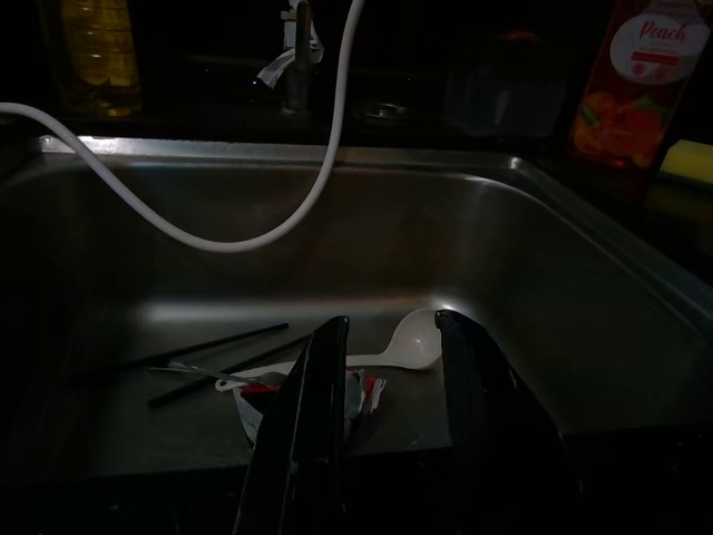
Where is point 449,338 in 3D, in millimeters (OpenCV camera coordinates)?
(22, 18, 106)

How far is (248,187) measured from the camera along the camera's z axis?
1.573 ft

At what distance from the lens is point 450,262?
0.55 meters

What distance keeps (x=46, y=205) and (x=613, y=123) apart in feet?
1.78

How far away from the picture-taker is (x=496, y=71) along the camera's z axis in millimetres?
490

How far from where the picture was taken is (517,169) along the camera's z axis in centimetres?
51.3

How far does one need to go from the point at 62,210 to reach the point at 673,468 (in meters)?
0.47

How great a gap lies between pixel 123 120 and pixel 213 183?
0.346 feet

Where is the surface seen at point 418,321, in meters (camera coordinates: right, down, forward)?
(0.073, 0.069, 0.508)

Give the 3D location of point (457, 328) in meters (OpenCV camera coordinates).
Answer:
(0.023, 0.015, 0.101)

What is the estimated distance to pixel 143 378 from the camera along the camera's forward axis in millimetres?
456

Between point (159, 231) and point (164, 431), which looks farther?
point (159, 231)

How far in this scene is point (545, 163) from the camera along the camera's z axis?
492 millimetres

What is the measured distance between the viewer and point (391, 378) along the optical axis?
0.48 meters

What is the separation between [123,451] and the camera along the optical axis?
1.277 feet

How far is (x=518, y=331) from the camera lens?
488 mm

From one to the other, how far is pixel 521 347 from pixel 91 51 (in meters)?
0.53

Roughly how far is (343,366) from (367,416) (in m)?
0.38

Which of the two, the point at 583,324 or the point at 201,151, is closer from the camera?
the point at 583,324

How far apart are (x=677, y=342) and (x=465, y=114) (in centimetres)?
32.3

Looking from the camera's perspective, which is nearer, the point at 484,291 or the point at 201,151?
the point at 201,151
